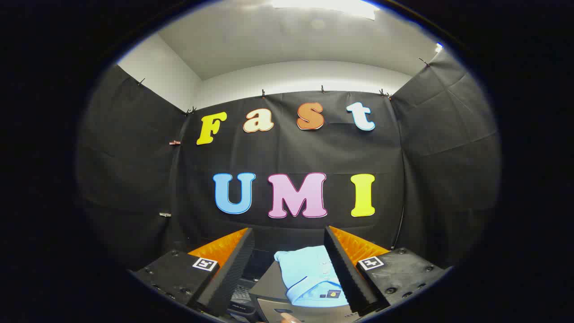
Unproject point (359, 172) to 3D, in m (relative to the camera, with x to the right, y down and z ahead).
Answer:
(0.422, 0.034, 0.833)

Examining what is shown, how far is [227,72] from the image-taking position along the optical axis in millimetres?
1542

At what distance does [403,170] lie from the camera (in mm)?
782

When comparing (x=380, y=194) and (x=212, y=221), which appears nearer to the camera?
(x=380, y=194)

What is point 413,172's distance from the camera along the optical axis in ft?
2.292

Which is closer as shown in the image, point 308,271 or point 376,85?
point 308,271

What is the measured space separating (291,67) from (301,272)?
6.580 feet

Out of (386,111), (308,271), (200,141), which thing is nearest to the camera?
(308,271)

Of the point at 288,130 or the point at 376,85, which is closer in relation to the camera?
the point at 288,130

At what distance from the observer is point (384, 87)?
1111 mm

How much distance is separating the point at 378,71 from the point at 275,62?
1380 mm

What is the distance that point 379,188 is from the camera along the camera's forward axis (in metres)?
0.787

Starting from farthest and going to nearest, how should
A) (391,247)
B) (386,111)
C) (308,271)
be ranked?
(386,111) > (391,247) > (308,271)

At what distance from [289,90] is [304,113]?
0.455 metres

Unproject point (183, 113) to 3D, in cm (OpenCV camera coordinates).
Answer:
(-113.8, -66.0, 114.3)

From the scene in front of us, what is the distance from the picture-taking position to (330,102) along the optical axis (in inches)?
39.00

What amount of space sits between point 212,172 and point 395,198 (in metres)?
1.277

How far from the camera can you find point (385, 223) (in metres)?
0.718

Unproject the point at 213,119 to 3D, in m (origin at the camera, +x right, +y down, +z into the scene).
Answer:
(-0.684, -0.487, 1.107)

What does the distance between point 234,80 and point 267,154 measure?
52.93 inches

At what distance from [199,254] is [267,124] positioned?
1034 millimetres

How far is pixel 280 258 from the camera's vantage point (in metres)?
0.397

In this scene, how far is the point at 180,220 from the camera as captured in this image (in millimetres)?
884
